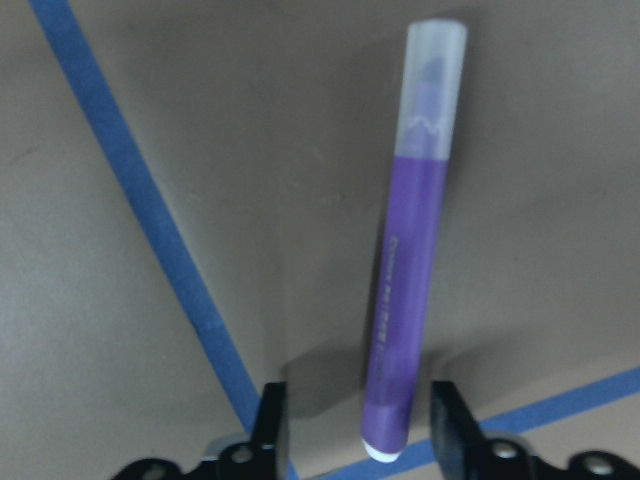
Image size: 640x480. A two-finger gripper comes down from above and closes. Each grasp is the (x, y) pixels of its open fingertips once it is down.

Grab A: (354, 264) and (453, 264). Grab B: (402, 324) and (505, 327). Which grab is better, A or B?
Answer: A

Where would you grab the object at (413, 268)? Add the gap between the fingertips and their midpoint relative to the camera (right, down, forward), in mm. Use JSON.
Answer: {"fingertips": [[345, 254], [462, 265]], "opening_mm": 38, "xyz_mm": [26, 7, 149]}

